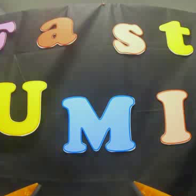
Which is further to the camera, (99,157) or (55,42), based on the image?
(55,42)

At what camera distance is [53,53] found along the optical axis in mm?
933

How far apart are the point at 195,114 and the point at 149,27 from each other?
638 mm

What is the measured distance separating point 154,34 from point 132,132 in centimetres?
66.6

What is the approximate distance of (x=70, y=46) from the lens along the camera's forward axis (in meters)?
0.942

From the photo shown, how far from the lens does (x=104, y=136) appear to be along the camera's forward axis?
2.731 feet

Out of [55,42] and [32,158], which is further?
[55,42]

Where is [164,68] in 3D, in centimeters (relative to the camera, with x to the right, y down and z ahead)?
(36.1, -19.0, 90.4)

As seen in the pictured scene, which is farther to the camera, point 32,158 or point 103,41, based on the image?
point 103,41

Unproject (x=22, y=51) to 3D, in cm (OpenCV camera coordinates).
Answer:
(-44.2, -32.9, 94.5)

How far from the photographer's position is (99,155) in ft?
2.675

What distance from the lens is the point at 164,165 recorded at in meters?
0.793

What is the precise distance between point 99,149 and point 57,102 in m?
0.342

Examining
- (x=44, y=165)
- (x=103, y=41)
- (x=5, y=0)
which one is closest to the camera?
(x=44, y=165)

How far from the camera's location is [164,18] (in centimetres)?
98.4

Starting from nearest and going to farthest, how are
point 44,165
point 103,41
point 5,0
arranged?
point 44,165 < point 103,41 < point 5,0

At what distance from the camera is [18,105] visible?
0.875 m

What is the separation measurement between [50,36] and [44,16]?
0.675ft

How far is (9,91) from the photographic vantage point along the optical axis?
2.929 ft

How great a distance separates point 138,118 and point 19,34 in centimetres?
91.9

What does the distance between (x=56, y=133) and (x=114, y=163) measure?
337mm

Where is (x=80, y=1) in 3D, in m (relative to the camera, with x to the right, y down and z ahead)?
(-0.227, -1.649, 2.213)

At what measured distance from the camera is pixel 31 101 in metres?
0.877
